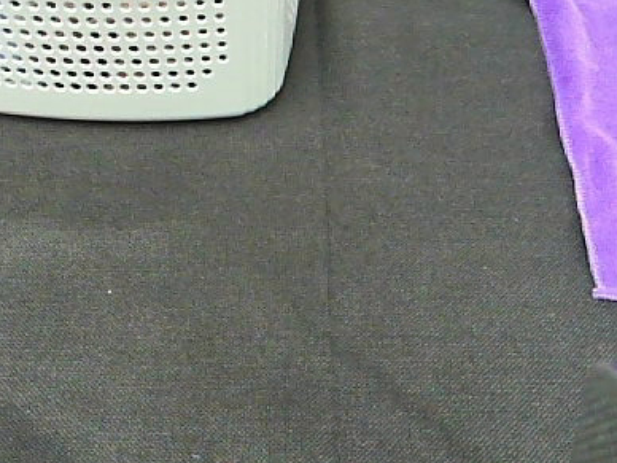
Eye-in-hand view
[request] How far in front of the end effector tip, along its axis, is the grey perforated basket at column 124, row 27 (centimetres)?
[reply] 34.6
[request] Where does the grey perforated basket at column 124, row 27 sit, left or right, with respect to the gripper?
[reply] left
